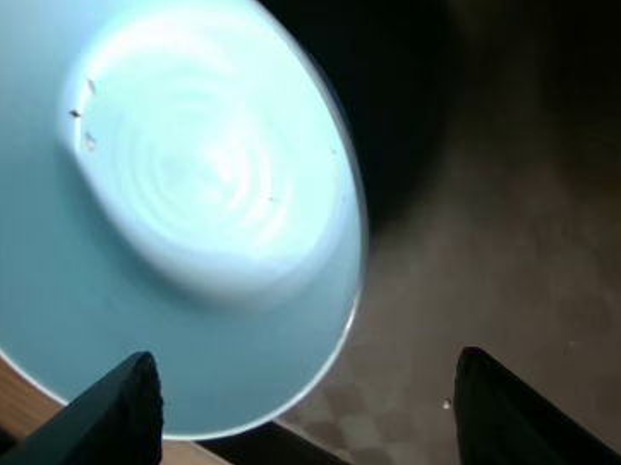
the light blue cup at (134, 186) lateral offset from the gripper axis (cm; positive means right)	-5
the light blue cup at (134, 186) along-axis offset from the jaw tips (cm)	9
